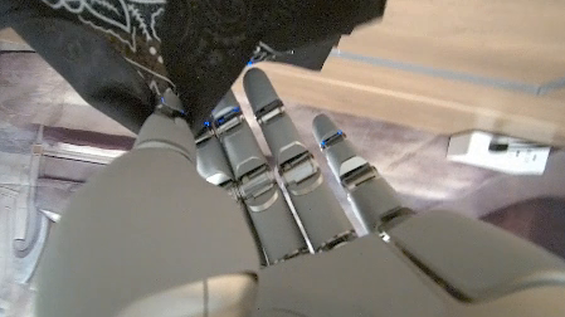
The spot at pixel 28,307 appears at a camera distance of 0.591m.
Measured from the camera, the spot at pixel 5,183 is 0.636m away.
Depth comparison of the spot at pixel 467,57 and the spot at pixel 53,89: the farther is the spot at pixel 53,89.
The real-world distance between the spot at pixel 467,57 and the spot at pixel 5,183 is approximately 0.975m.
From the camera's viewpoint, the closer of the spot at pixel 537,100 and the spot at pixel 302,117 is the spot at pixel 537,100.
